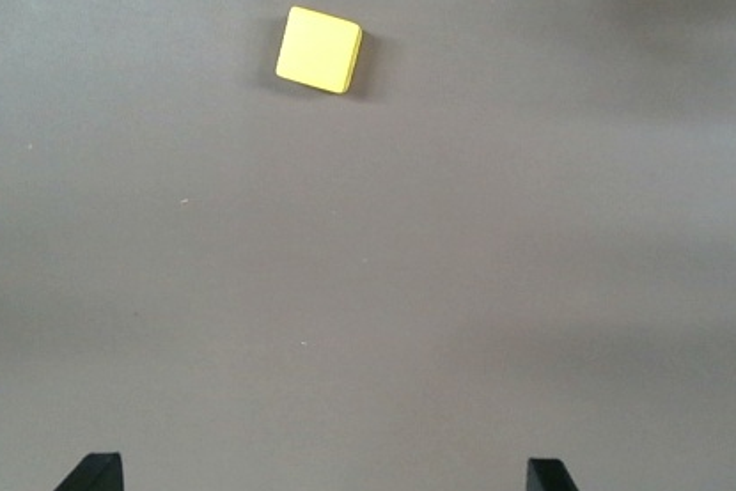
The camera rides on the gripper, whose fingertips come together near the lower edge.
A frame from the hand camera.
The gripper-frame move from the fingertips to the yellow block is 1.0 in to the left, 5.8 in up and 13.2 in forward.
